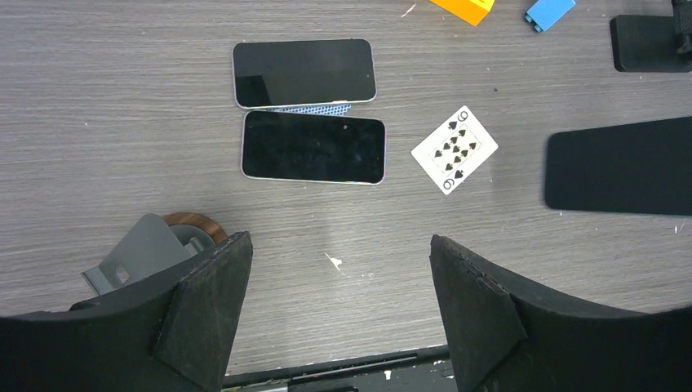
the phone seen at (296, 73) depth value = 36.5 cm
3D dist the card seen at (457, 147) to the phone seen at (296, 73) = 19.3 cm
the phone seen at (296, 73) measured width = 6.9 cm
the phone seen at (296, 73) real-world length = 14.5 cm
